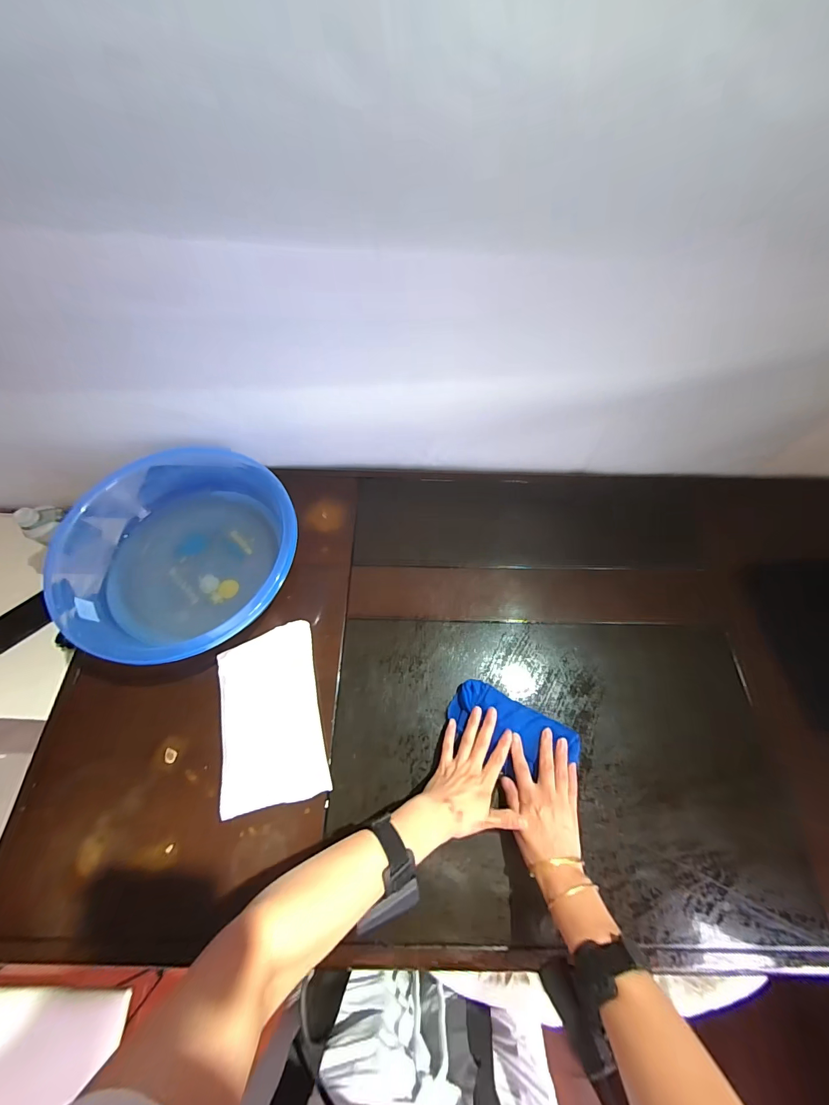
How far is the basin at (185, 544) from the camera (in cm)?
56.6
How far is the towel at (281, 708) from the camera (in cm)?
53.0
